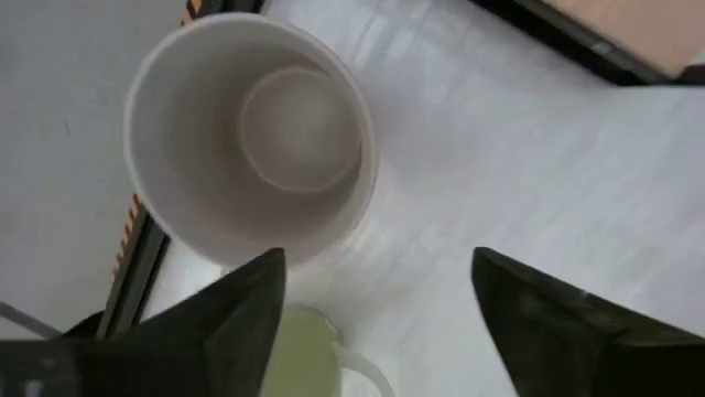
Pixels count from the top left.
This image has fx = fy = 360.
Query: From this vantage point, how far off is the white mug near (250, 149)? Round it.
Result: Roughly 23 centimetres.
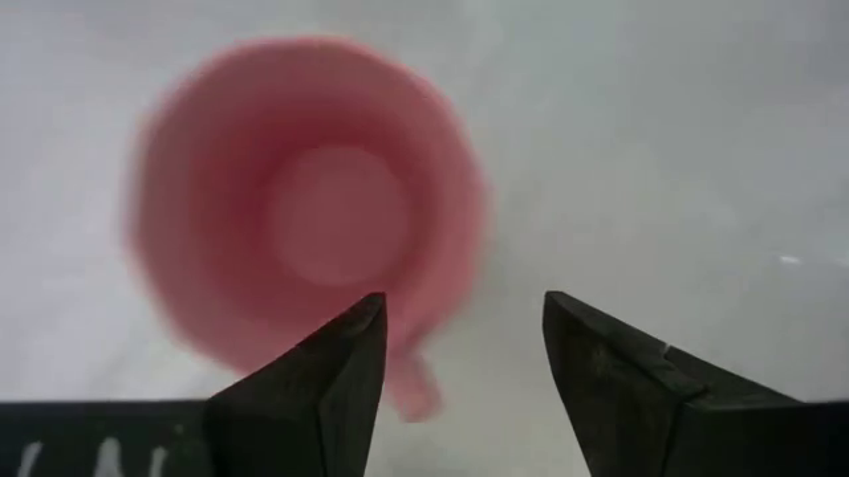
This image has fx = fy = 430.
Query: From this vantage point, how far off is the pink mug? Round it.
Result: Roughly 20 centimetres.
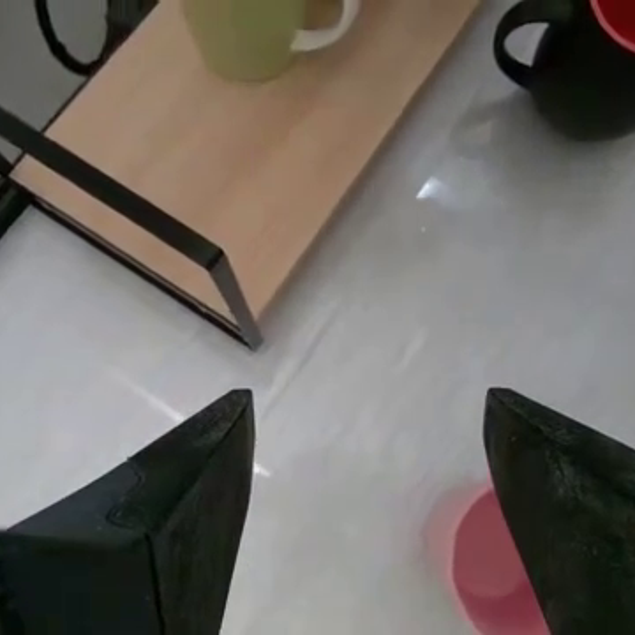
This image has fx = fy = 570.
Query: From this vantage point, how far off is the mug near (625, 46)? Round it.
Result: Roughly 34 centimetres.
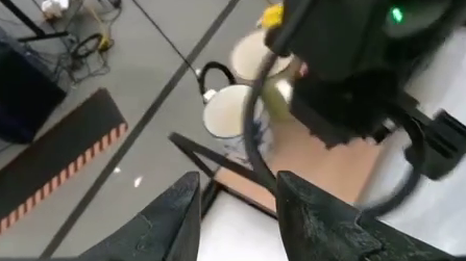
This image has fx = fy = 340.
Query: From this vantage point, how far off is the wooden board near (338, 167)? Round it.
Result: Roughly 45 centimetres.
